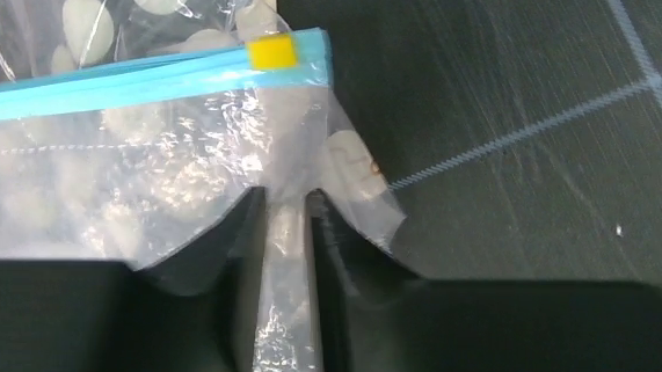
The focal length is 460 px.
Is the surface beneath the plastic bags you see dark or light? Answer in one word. Dark
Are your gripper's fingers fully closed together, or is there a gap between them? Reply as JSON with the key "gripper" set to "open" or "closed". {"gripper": "open"}
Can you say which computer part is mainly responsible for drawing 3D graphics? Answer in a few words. The graphics card (GPU)
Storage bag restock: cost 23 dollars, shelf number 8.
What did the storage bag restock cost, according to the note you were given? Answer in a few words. 23 dollars
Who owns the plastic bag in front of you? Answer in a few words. Can't tell from the photo.
real length of the yellow slider at <271, 53> in m? Answer in JSON. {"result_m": 0.013}
